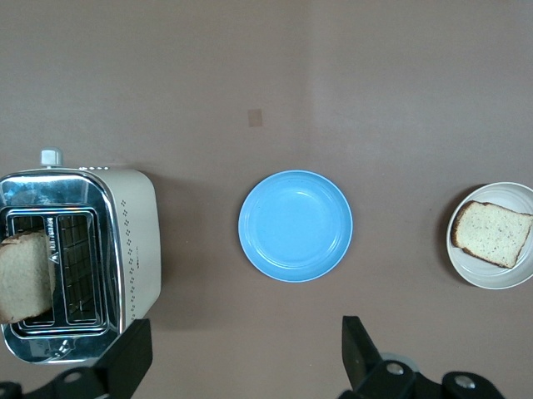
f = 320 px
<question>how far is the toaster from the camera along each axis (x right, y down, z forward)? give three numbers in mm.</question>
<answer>(-210, 11, 388)</answer>
